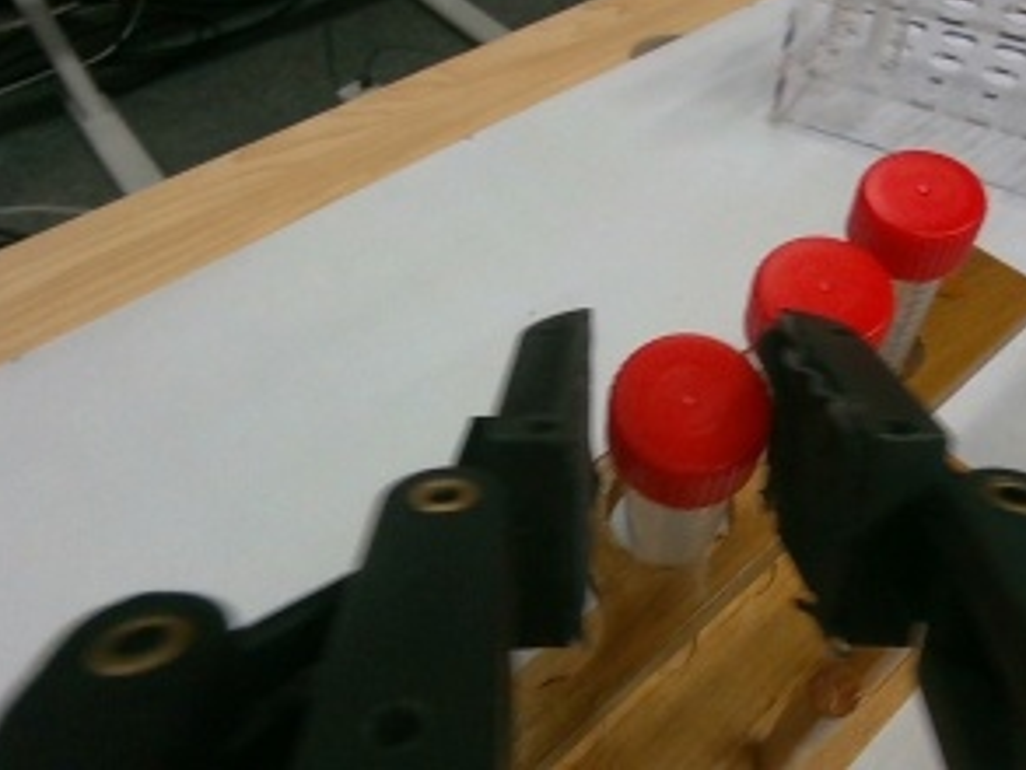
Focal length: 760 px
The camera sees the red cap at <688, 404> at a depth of 8.4 cm.
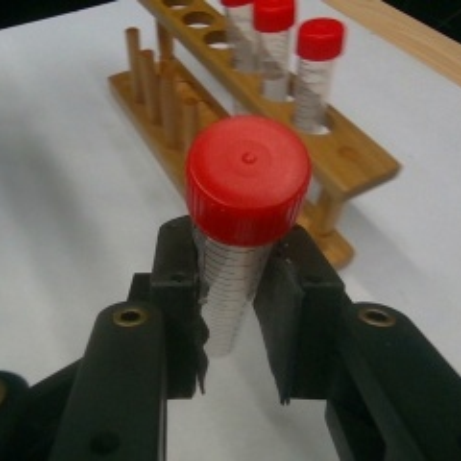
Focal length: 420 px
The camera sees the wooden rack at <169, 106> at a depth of 27.7 cm.
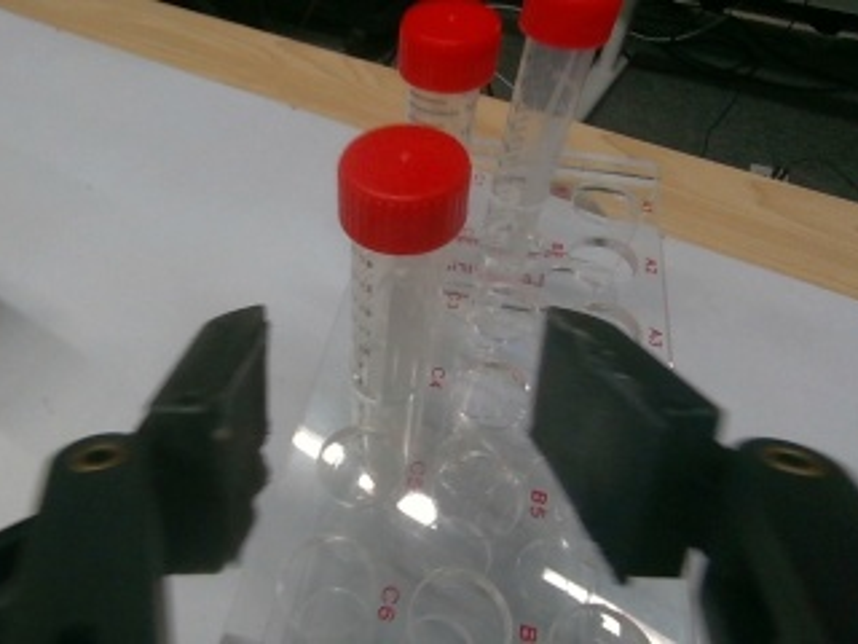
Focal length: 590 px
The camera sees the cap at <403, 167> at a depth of 8.8 cm.
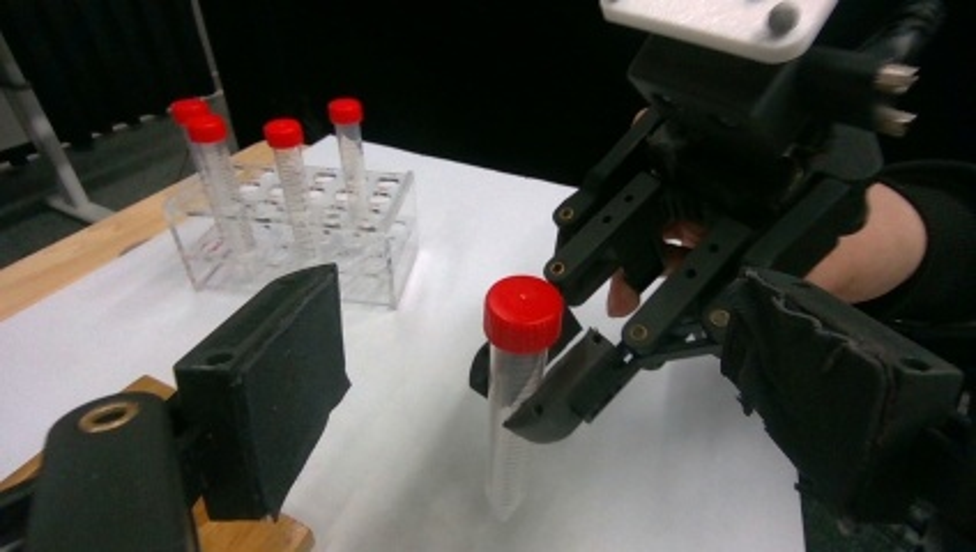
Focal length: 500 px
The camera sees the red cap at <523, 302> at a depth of 13.5 cm.
